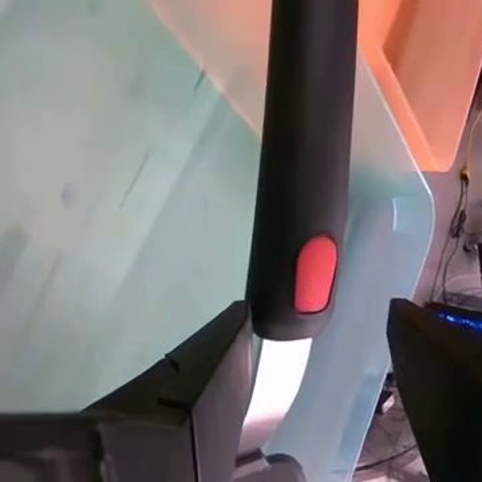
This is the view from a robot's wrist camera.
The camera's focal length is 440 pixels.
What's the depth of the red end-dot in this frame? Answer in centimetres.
10.2 centimeters
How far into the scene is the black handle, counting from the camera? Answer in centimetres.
9.8 centimeters
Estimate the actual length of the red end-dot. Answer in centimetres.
1.9 centimeters
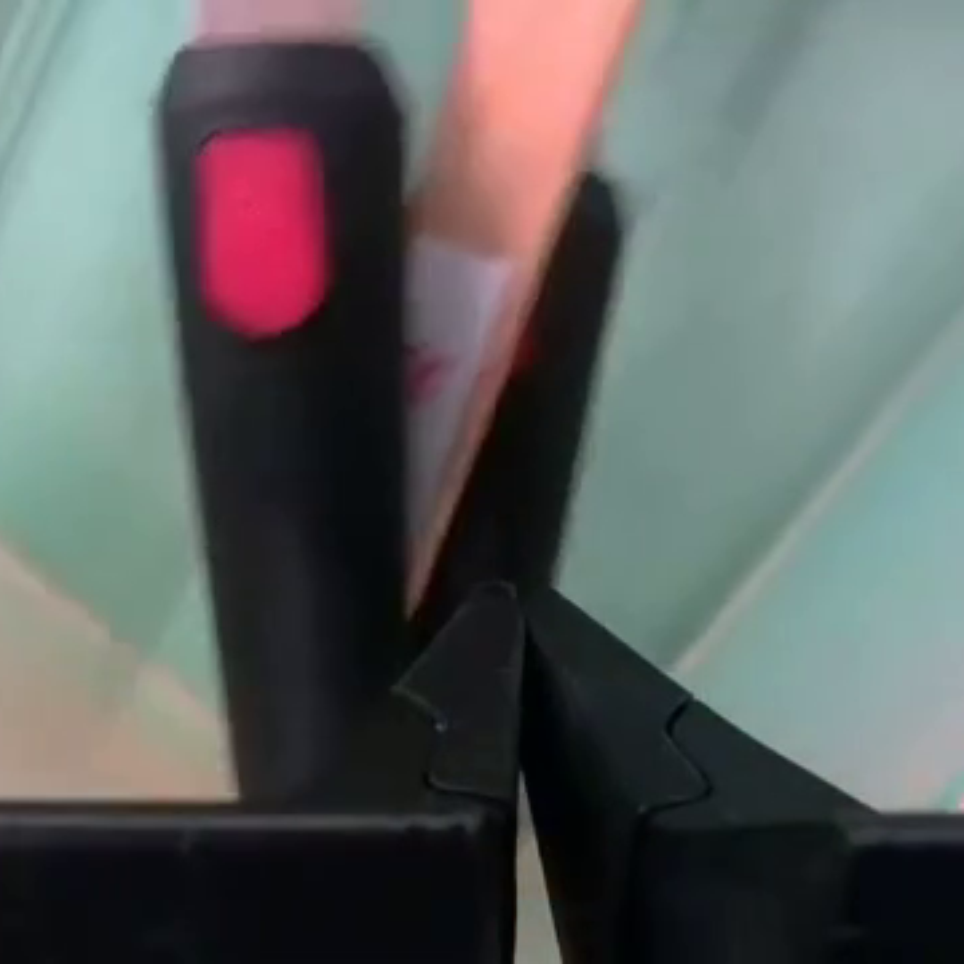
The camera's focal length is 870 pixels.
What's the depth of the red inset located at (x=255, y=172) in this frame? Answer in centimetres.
8.1 centimeters
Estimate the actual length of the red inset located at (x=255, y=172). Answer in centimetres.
1.9 centimeters
